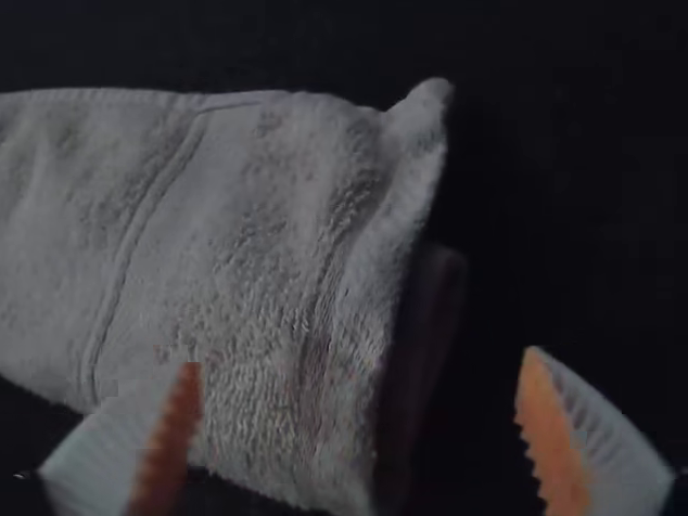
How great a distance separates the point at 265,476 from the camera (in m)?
0.128

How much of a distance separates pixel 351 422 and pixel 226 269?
0.161 ft

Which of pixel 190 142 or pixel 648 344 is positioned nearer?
pixel 648 344

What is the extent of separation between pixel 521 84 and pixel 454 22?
0.103 feet

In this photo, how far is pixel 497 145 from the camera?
0.518 feet

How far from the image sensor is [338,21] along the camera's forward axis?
0.609ft

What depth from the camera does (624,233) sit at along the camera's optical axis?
0.141 meters

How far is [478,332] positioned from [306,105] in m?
0.077

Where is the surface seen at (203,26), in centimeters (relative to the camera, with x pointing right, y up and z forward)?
(-5.4, 8.9, 20.7)

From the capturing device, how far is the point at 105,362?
155 millimetres

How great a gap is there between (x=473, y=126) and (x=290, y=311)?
0.247ft

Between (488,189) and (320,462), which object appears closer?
(320,462)

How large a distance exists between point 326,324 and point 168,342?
45 mm

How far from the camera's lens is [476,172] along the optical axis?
0.519 ft

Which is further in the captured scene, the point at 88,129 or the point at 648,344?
the point at 88,129

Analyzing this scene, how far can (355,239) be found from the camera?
131mm

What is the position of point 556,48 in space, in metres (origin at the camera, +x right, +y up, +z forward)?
(0.063, 0.063, 0.158)

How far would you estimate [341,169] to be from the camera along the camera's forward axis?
14.2cm

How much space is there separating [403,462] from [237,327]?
0.049 m

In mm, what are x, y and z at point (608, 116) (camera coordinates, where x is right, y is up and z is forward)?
(74, 40, 149)

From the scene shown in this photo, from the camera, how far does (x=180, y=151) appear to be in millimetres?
177
